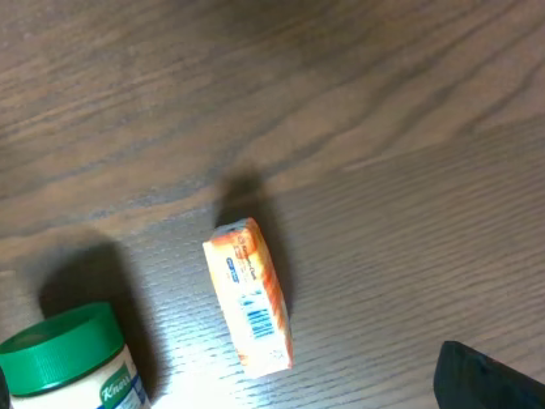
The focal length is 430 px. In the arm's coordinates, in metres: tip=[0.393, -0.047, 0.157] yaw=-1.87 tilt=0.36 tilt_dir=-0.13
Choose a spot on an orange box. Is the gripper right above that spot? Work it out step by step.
Orange box: at (250, 295)
Spot straight below the gripper: (225, 287)
Gap right in the image: about 0.012 m
Gap up in the image: about -0.004 m
Image right, in the arm's axes = (cos(yaw), sin(yaw)) = (cos(-1.87), sin(-1.87)) = (-0.295, -0.956)
Image up, in the arm's axes = (-sin(yaw), cos(yaw)) = (0.956, -0.295)
Move = gap right * image right + gap up * image up = 0.012 * (-0.295, -0.956) + (-0.004) * (0.956, -0.295) = (-0.007, -0.010) m
Target = tip + move = (0.393, -0.047) + (-0.007, -0.010) = (0.386, -0.057) m
Distance to move = sqrt((-0.007)^2 + (-0.010)^2) = 0.012 m
Lined up (within 0.02 m)? 0.012 < 0.02, so yes
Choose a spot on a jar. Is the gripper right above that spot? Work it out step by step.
Jar: at (79, 397)
Spot straight below the gripper: (225, 287)
Gap right in the image: about -0.071 m
Gap up in the image: about -0.055 m
Image right, in the arm's axes = (cos(yaw), sin(yaw)) = (cos(-1.87), sin(-1.87)) = (-0.295, -0.956)
Image up, in the arm's axes = (-sin(yaw), cos(yaw)) = (0.956, -0.295)
Move = gap right * image right + gap up * image up = -0.071 * (-0.295, -0.956) + (-0.055) * (0.956, -0.295) = (-0.032, 0.084) m
Target = tip + move = (0.393, -0.047) + (-0.032, 0.084) = (0.361, 0.037) m
Distance to move = sqrt((-0.032)^2 + 0.084^2) = 0.090 m
Lined up (within 0.02 m)? 0.090 >= 0.02, so no
